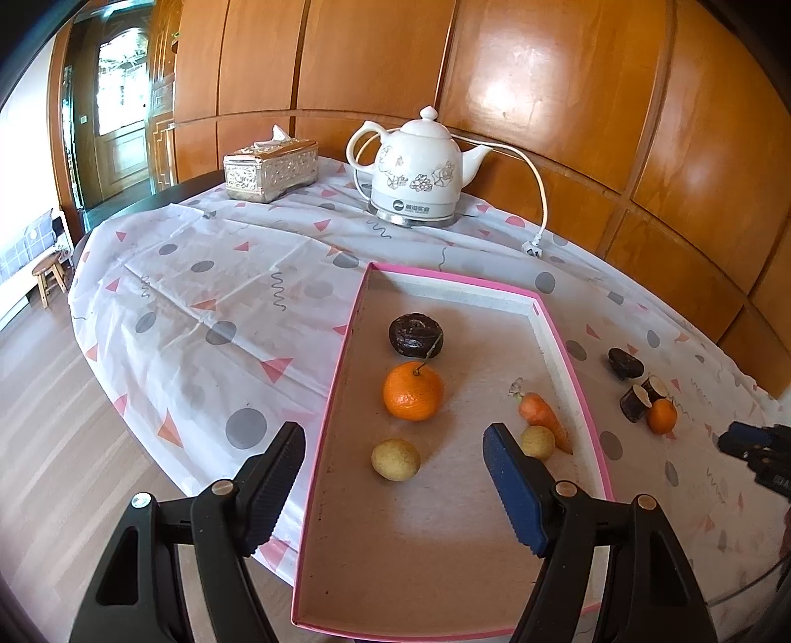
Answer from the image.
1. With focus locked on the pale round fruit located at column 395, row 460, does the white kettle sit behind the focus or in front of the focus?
behind the focus
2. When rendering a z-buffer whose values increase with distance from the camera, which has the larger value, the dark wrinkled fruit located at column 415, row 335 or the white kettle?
the white kettle
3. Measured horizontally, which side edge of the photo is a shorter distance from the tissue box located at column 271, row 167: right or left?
left
